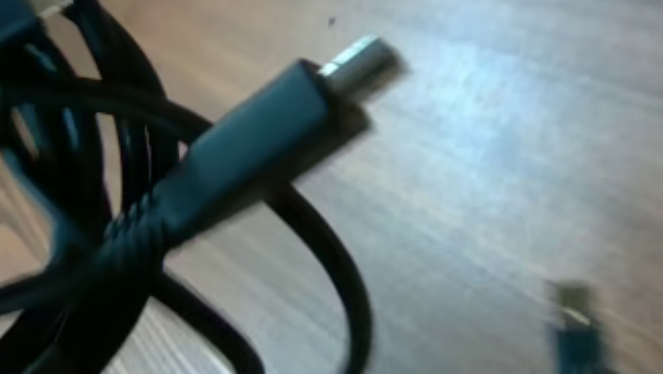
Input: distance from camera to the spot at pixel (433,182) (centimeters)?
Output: 36.9 cm
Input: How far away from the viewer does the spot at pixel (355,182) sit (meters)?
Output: 0.402 m
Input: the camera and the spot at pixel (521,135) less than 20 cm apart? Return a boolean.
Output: false
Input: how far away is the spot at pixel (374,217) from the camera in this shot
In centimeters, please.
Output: 38.8 cm
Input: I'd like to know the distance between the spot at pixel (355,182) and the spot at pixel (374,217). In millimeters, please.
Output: 27 mm
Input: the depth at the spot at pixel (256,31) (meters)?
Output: 0.494 m
